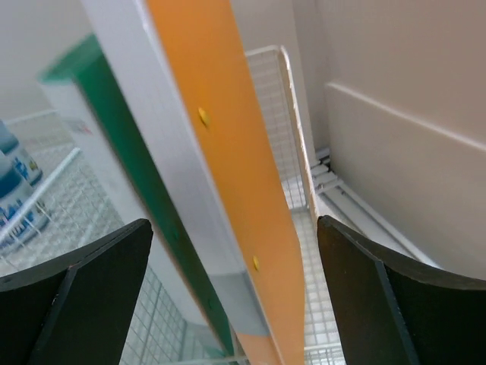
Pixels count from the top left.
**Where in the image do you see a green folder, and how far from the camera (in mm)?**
x=114, y=128, 129 millimeters

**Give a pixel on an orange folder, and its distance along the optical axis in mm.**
x=220, y=137, 147 millimeters

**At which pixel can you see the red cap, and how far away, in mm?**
I can't answer that: there isn't a red cap in the photo.

